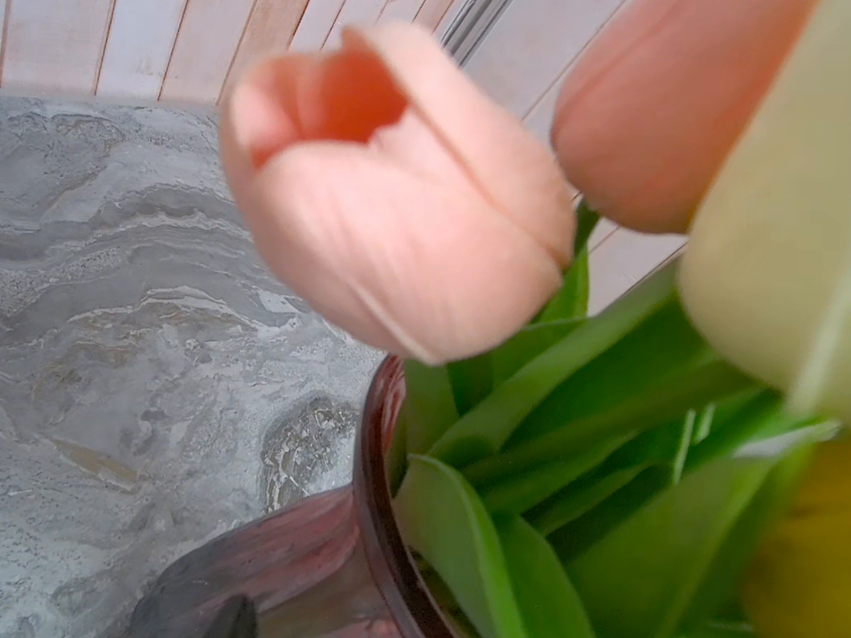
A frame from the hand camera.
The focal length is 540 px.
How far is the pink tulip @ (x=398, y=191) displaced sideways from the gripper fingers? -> Right: 0.1 inches.
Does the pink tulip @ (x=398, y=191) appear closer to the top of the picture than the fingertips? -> Yes.
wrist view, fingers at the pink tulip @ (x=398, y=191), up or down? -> Up.
